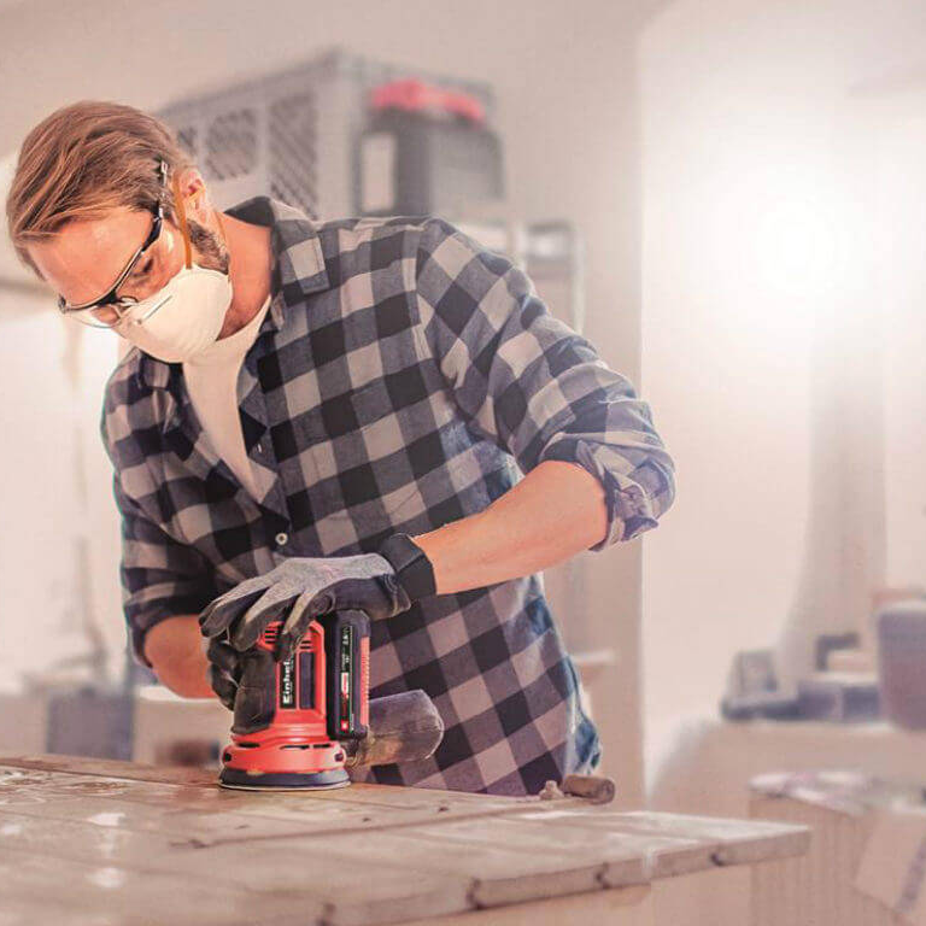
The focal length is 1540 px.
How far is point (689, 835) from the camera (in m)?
1.191
